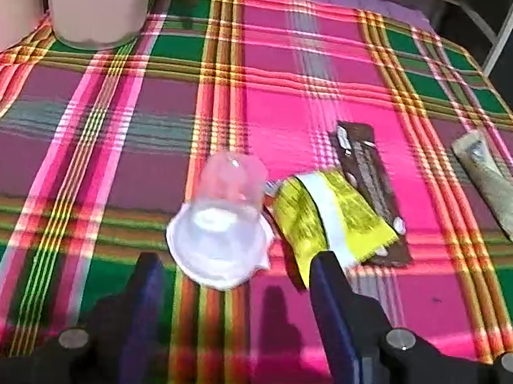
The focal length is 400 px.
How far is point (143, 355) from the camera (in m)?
0.085
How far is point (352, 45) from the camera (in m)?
0.335
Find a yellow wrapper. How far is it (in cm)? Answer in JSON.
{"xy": [317, 211], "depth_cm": 16.6}
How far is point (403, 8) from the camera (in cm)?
99.6
